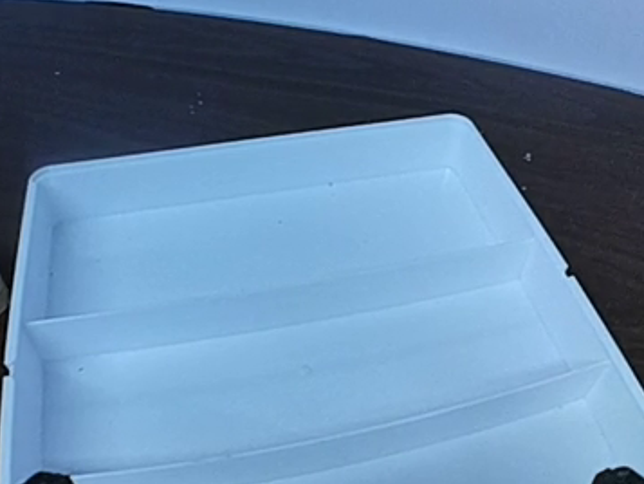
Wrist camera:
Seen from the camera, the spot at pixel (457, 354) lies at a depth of 0.297 m.
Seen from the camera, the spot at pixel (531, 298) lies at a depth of 0.318 m.
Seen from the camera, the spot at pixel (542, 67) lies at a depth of 0.532 m.
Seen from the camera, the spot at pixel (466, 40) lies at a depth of 0.534 m.
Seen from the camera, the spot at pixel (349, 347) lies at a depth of 0.300 m.
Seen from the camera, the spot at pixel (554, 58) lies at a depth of 0.521 m.
